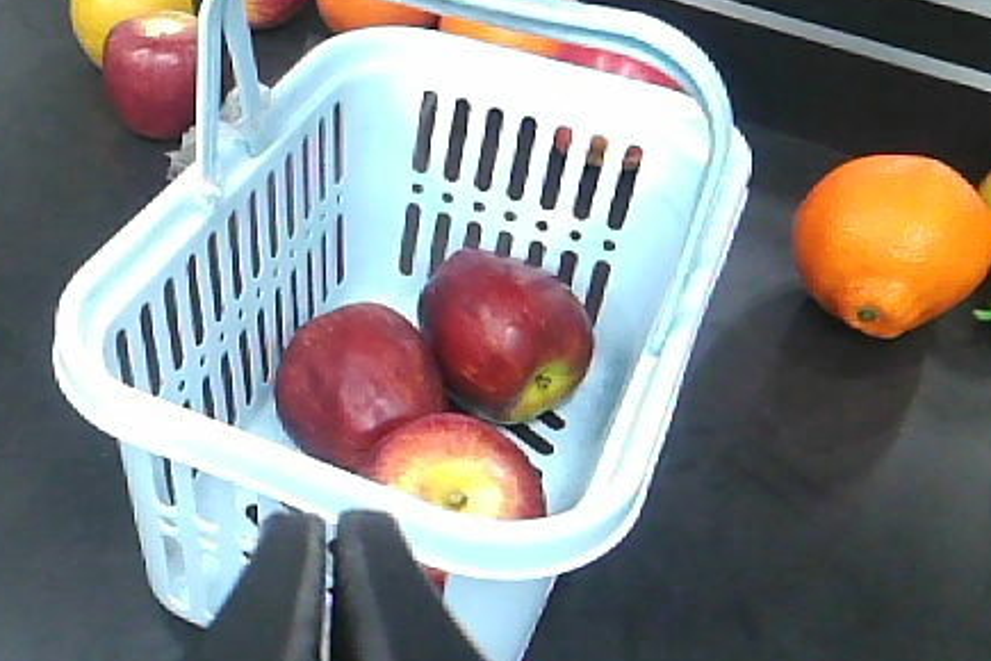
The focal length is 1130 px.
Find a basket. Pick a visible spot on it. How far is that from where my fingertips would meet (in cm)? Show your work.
Where the fingertips would meet: pixel (347, 584), depth ≈ 12.0 cm
Basket: pixel (94, 338), depth ≈ 37.6 cm
Forward = object depth - fingertip depth = 37.6 - 12.0 = 25.6 cm
Right of the fingertips ≈ -8.4 cm
Down from the fingertips ≈ -1.8 cm
Total distance = √(forward² + right² + down²) = √(25.6² + (-8.4)² + (-1.8)²) = 27.0 cm
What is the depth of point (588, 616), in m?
0.47
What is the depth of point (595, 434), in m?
0.54
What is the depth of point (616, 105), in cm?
49.7
